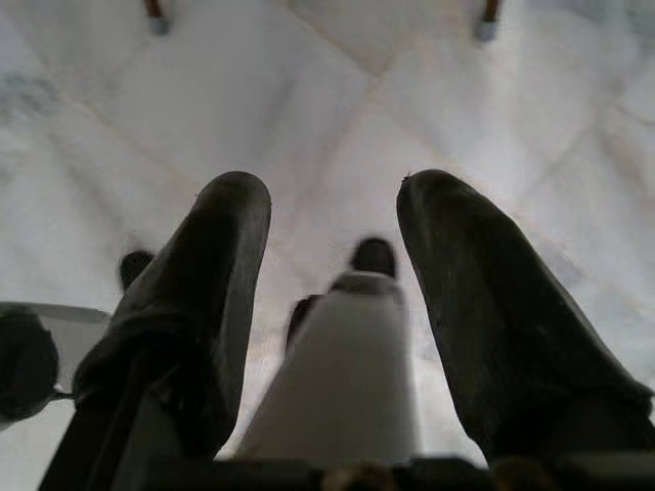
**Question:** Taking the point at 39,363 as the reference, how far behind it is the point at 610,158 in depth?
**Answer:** About 22.7 centimeters

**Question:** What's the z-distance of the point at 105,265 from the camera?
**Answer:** About 63.7 centimeters

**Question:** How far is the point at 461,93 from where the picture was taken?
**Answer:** About 56.5 centimeters

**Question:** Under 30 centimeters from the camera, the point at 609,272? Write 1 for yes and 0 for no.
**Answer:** 0

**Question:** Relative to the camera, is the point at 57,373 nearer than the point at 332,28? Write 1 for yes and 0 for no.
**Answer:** 1

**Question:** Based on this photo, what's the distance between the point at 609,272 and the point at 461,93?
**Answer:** About 32.7 centimeters

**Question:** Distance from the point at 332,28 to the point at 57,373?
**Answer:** About 52.4 centimeters

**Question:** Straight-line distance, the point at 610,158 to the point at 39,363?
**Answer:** About 69.7 centimeters

